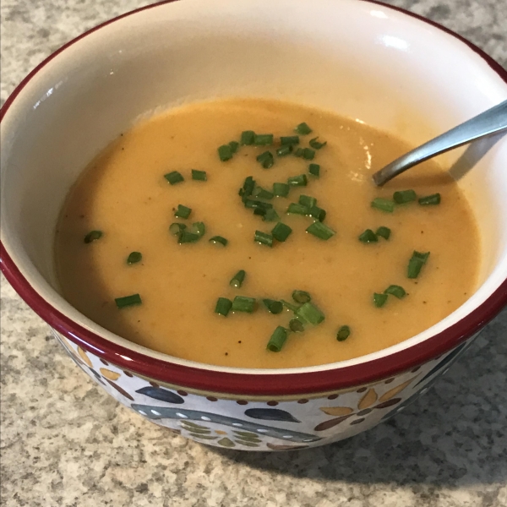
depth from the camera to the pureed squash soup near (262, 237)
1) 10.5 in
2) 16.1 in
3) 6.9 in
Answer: 1
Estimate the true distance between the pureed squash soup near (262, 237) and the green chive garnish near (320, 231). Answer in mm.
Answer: 17 mm
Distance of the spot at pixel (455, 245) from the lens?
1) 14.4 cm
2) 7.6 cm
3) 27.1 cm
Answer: 3
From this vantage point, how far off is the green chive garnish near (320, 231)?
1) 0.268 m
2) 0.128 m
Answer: 1
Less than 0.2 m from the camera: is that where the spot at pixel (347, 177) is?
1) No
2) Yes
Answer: 1
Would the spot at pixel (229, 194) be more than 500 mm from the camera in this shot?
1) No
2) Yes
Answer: 1
